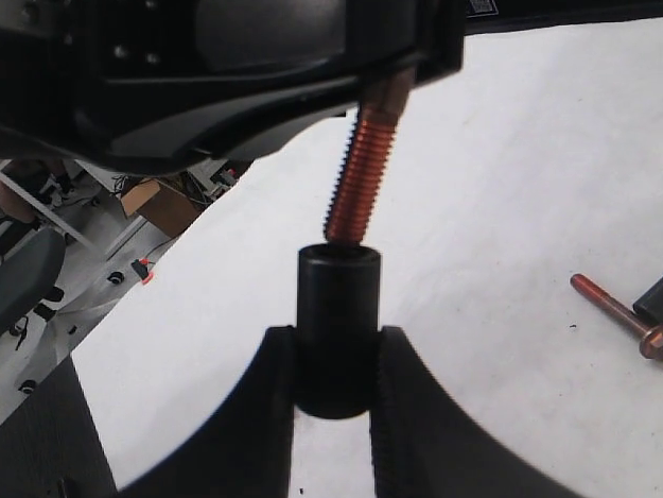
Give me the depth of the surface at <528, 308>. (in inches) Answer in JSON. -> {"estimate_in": 13.4}
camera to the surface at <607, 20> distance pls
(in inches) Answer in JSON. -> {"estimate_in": 19.0}
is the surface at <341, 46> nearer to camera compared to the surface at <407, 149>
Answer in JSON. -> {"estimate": true}
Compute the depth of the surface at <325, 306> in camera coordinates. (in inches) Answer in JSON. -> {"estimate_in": 4.3}
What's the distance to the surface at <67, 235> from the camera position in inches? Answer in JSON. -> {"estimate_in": 117.2}
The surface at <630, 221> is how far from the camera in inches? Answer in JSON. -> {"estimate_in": 13.2}
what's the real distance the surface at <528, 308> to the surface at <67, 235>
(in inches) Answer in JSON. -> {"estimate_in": 121.9}
